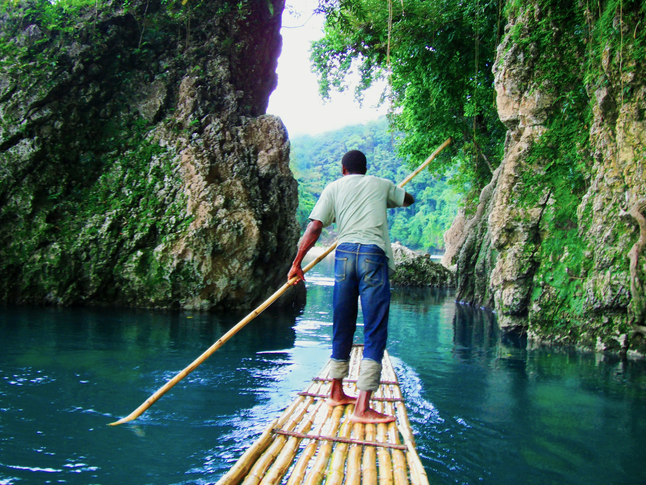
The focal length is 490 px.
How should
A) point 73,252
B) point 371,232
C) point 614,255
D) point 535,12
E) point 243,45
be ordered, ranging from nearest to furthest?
point 371,232 → point 614,255 → point 535,12 → point 73,252 → point 243,45

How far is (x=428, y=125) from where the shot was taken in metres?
16.8

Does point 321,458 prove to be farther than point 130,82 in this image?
No

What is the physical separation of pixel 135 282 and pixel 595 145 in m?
10.0

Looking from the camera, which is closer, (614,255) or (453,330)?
(614,255)

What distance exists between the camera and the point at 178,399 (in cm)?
519

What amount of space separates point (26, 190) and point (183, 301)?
4359 mm

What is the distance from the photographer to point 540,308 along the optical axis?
928 cm

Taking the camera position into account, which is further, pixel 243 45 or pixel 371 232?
pixel 243 45

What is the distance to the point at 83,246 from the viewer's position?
11321mm

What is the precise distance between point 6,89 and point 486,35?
12.4 meters

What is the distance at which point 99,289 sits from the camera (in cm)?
1148

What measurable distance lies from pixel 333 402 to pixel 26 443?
2.48m

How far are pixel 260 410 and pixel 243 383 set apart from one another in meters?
1.01

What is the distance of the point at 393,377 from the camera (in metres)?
4.95

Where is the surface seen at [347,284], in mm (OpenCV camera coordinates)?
(192, 332, 3835)

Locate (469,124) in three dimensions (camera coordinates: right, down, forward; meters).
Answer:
(5.09, -4.08, 17.13)

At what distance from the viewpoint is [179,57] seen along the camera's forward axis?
44.3ft

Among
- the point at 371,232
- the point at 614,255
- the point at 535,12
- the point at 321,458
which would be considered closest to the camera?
the point at 321,458

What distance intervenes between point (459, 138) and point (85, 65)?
40.0ft

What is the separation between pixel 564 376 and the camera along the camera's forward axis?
6.86 meters

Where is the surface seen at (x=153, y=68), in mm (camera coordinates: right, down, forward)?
(-4671, -4774, 13342)

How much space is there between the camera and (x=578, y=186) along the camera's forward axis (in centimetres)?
924
